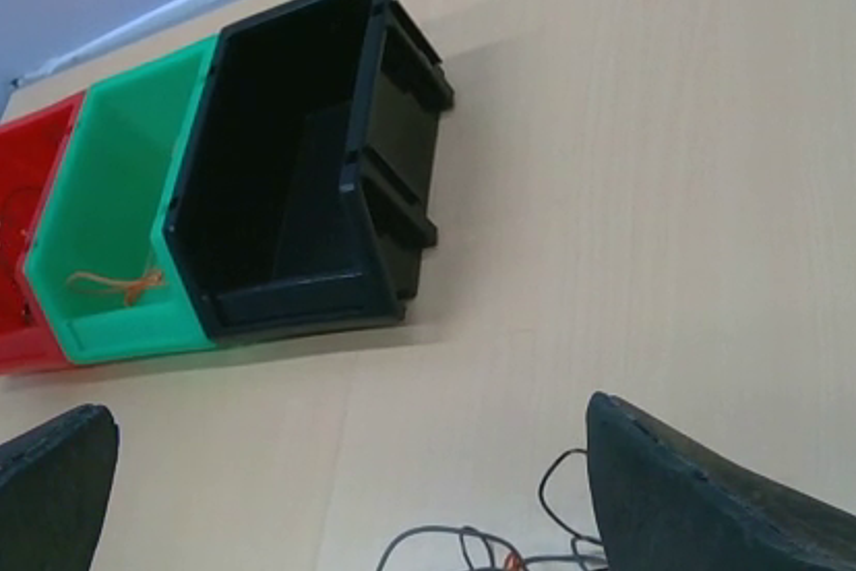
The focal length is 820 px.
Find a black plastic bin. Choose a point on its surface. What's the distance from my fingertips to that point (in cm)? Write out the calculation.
Where the fingertips would meet: at (347, 421), depth ≈ 14.9 cm
Black plastic bin: at (300, 228), depth ≈ 47.9 cm
Forward = object depth - fingertip depth = 47.9 - 14.9 = 33.0 cm
Right of the fingertips ≈ -3.9 cm
Down from the fingertips ≈ -7.0 cm
Total distance = sqrt(forward^2 + right^2 + down^2) = sqrt(33.0^2 + (-3.9)^2 + (-7.0)^2) = 34.0 cm
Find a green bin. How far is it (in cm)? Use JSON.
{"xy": [104, 218], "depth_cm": 52.7}
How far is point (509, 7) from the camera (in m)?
0.470
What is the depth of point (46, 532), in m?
0.118
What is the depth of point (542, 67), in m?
0.436
